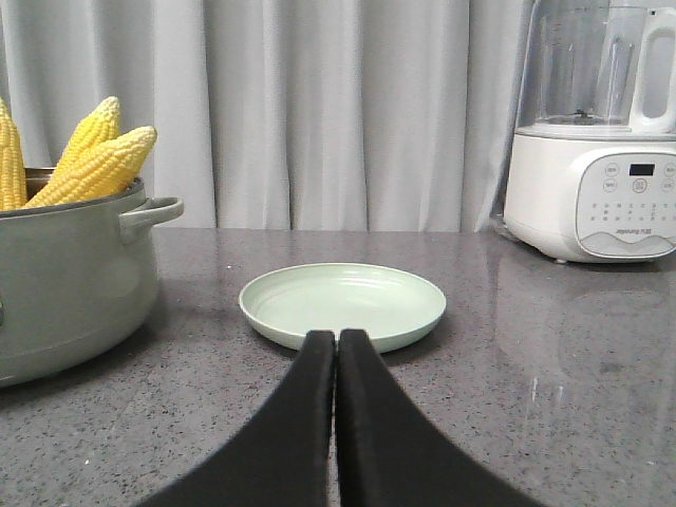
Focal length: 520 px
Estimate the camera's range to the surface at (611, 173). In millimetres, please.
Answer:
approximately 644 millimetres
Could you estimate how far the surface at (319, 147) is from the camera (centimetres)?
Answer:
approximately 86.1 centimetres
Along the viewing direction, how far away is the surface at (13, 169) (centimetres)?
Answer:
approximately 49.9 centimetres
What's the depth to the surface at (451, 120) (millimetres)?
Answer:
approximately 834 millimetres
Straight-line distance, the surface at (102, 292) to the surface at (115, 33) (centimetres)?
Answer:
approximately 55.7 centimetres
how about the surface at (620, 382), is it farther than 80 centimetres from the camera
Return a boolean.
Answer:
false
